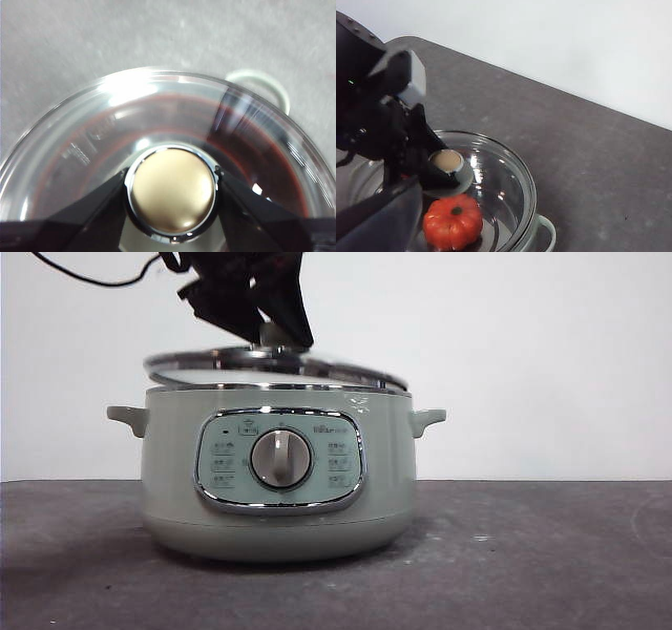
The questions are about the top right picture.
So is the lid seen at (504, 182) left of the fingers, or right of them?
left
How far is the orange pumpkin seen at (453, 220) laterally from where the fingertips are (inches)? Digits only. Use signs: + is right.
-5.2
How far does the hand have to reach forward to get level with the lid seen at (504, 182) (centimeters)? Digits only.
37.5
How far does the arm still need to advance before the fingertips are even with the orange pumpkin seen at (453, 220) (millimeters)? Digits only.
302
